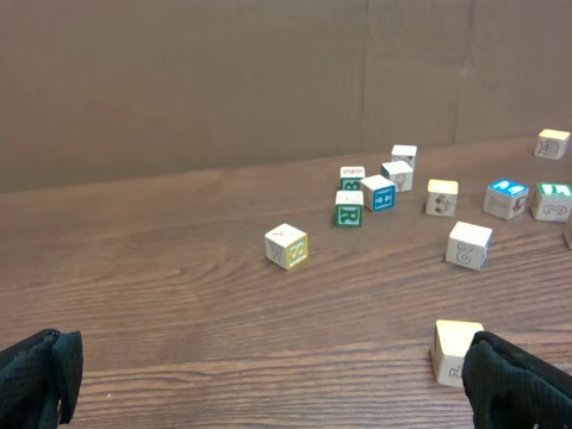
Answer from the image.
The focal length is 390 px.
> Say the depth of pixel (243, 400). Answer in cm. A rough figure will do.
27 cm from the camera.
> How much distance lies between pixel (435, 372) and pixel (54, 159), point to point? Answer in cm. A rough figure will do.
My estimate is 64 cm.
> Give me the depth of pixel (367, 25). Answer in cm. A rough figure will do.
I'd say 54 cm.
